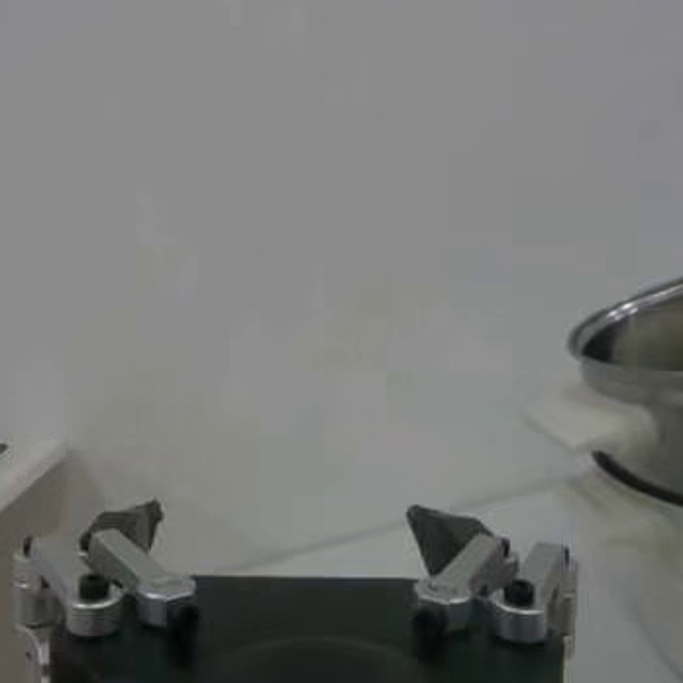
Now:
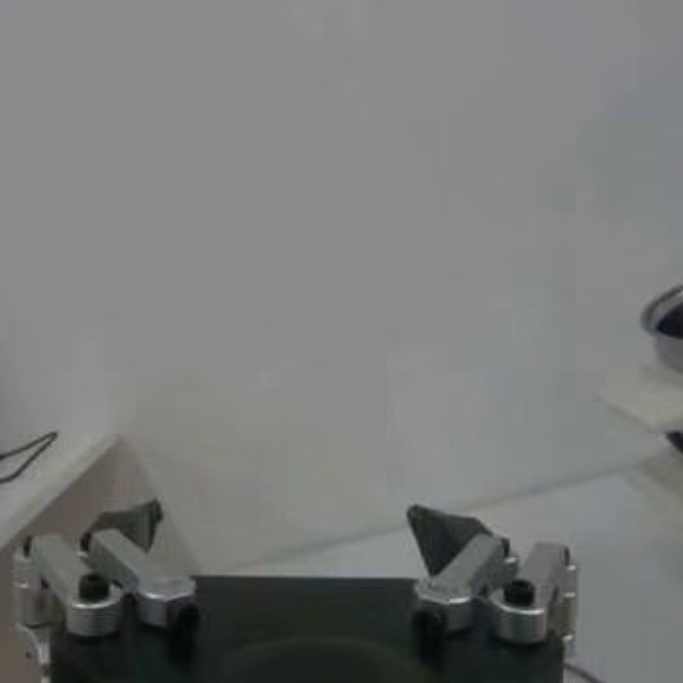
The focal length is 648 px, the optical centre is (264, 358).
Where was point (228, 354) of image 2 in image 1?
[180, 367]
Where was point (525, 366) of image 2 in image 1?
[470, 382]
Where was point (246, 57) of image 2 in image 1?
[200, 74]
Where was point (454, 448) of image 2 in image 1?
[402, 462]
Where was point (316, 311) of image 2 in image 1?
[268, 325]
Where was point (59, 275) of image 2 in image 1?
[11, 286]
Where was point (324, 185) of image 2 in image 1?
[277, 202]
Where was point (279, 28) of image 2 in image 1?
[234, 46]
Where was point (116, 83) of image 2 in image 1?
[71, 95]
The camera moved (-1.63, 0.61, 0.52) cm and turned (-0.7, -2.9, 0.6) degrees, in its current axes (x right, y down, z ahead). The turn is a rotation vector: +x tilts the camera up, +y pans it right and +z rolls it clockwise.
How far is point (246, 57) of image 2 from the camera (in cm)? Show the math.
In image 1: (200, 74)
Lens distortion: small
With the camera's turn undone = (200, 74) rotated by (0.7, 2.9, -0.6) degrees = (230, 66)
Parallax in x = 230 − 246 = -16 px
Pixels from centre = 230 − 264 = -34 px
Depth = (focal length × move right − pixels from centre × move ahead) ÷ parallax = (648 × (-1.63) − (-34) × 0.52) ÷ (-16) = (-1056.24 − (-17.68)) ÷ (-16) = -1038.56 ÷ (-16) = 64.9 cm
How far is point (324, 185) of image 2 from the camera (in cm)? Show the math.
In image 1: (277, 202)
Lens distortion: small
With the camera's turn undone = (277, 202) rotated by (0.7, 2.9, -0.6) degrees = (308, 193)
Parallax in x = 308 − 324 = -16 px
Pixels from centre = 308 − 264 = 44 px
Depth = (focal length × move right − pixels from centre × move ahead) ÷ parallax = (648 × (-1.63) − 44 × 0.52) ÷ (-16) = (-1056.24 − 22.88) ÷ (-16) = -1079.12 ÷ (-16) = 67.4 cm
